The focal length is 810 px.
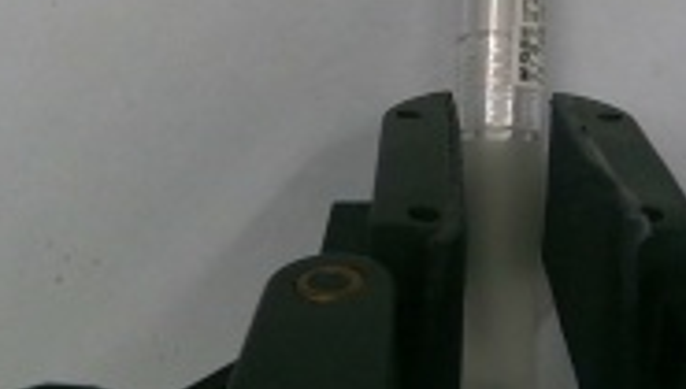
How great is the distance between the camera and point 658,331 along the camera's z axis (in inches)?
3.01

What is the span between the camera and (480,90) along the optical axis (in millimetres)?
96

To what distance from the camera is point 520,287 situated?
9.8 cm

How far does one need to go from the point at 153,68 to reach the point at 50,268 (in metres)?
0.033

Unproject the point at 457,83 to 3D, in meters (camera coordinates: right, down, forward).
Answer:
(0.015, -0.014, 0.100)

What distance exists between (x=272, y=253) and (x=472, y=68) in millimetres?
42

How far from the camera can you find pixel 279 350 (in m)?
0.066

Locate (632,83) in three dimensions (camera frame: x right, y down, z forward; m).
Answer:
(0.041, -0.016, 0.109)

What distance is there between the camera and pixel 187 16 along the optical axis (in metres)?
0.123

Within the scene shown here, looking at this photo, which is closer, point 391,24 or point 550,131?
point 550,131

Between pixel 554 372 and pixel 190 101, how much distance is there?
65mm

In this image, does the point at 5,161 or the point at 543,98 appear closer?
the point at 543,98

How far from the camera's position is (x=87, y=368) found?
0.408 ft

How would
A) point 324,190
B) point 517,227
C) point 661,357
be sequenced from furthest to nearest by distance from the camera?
point 324,190 → point 517,227 → point 661,357

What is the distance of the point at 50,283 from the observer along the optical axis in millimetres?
126

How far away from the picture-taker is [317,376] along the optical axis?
0.209 feet
